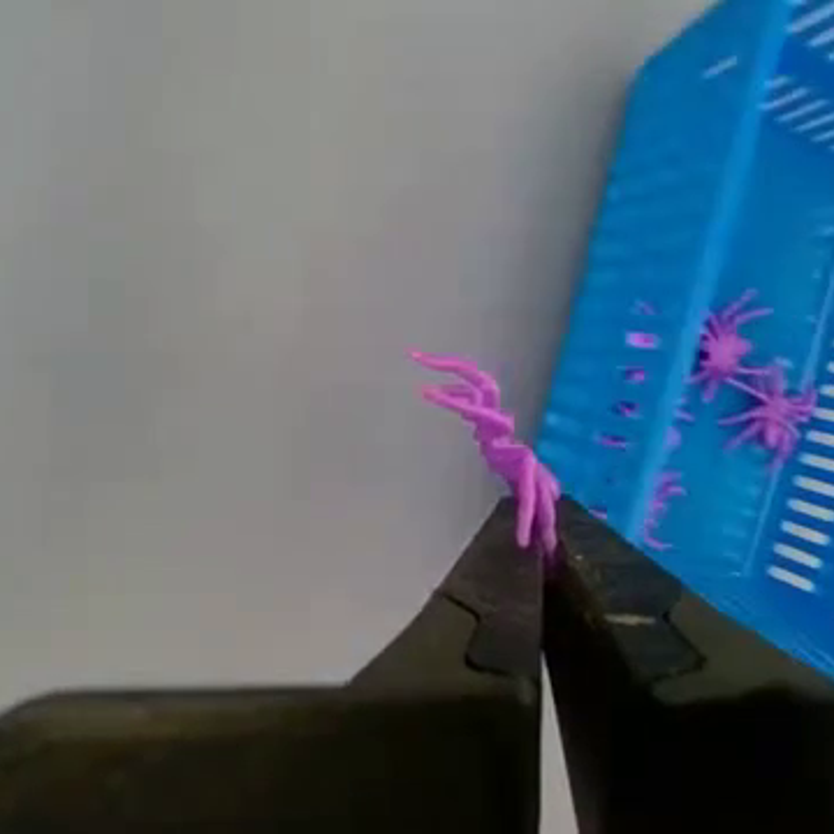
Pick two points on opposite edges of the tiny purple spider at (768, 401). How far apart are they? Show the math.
Real span ≈ 2.2 cm
Edge pixels: (754, 438), (781, 369)
Span in the image = √((781 - 754)² + (438 - 369)²) = 74 px
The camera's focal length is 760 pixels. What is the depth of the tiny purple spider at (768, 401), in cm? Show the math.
Depth = focal length · real span / span in the image = 760 · 2.2 / 74 = 22.6 cm
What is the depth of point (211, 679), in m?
0.167
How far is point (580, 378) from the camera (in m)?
0.169
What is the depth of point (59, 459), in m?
0.147
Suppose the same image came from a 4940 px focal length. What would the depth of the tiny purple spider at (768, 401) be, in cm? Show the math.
Depth = focal length · real span / span in the image = 4940 · 2.2 / 74 = 146.9 cm
